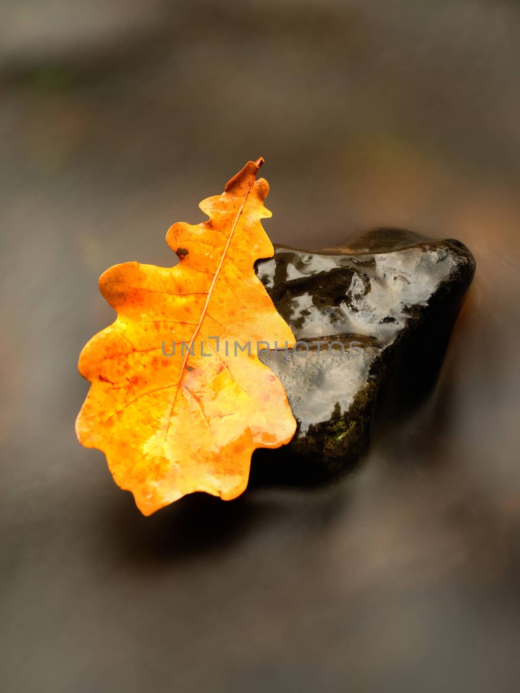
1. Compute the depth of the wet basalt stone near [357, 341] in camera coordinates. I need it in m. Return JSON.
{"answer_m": 0.224}
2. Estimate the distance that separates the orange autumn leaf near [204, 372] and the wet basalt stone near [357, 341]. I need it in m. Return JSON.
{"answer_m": 0.048}
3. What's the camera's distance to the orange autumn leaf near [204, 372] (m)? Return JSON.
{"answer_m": 0.200}
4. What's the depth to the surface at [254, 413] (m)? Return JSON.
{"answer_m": 0.196}
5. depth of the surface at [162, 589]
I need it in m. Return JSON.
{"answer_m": 0.214}
